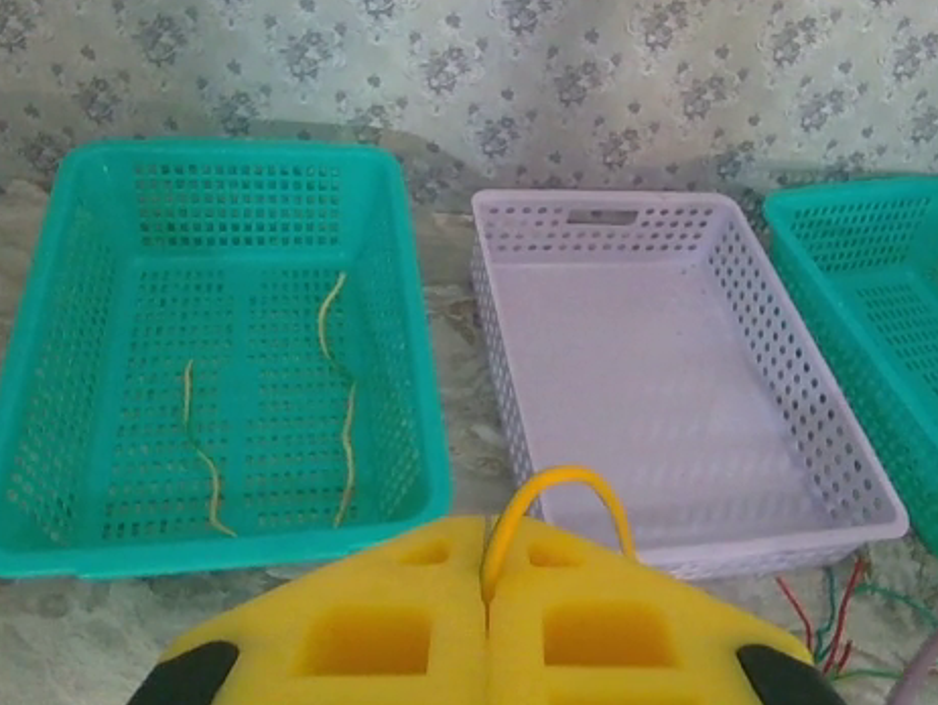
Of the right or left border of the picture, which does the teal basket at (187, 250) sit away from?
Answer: right
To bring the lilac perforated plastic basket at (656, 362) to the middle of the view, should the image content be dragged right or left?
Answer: left
